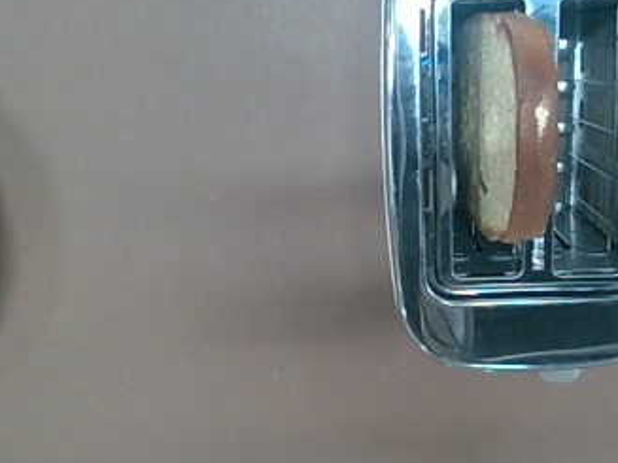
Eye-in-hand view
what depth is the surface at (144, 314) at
About 23.5 in.

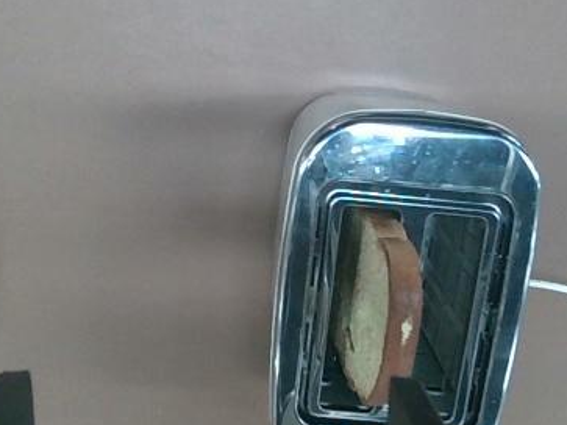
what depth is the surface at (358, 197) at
About 14.5 in.

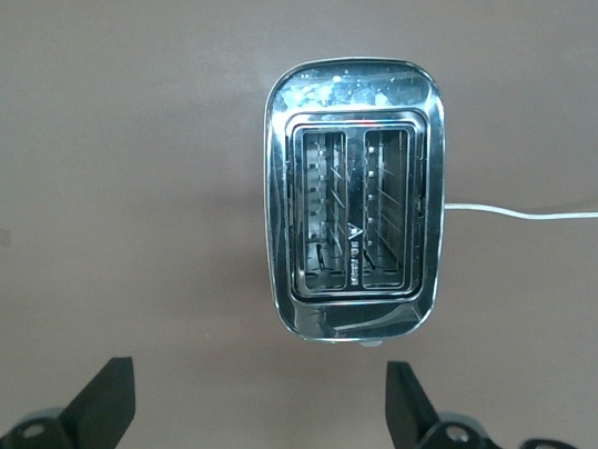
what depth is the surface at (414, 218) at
About 15.0 in.

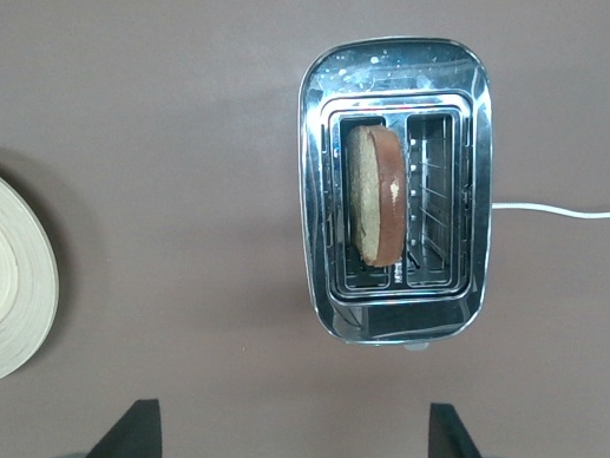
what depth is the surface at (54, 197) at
About 22.4 in.

